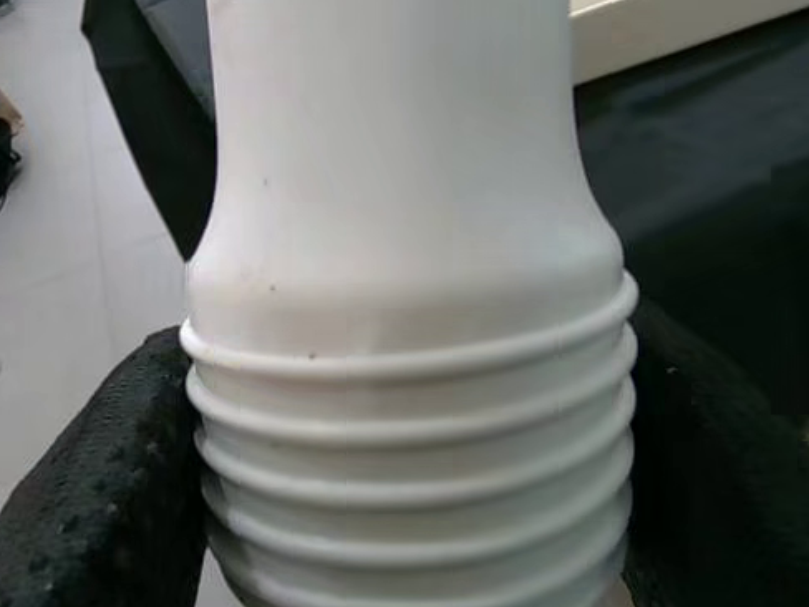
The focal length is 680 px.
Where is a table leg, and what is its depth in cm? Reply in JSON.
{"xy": [397, 216], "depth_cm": 6.1}
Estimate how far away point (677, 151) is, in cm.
25.9
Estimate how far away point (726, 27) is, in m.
0.32
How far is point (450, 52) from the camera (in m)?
0.06
